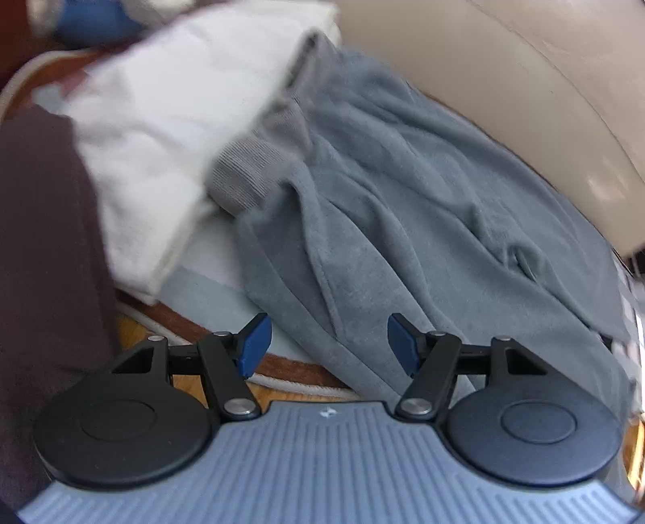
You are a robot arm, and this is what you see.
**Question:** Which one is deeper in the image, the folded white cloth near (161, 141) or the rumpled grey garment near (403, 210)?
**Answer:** rumpled grey garment

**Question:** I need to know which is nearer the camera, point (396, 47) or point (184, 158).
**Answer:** point (184, 158)

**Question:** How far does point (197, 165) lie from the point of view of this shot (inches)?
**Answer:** 8.4

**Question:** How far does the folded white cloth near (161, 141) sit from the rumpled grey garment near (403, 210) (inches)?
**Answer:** 9.6

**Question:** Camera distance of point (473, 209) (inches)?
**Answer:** 13.5

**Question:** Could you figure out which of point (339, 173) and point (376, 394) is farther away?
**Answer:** point (339, 173)

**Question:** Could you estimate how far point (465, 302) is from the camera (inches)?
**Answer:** 11.6

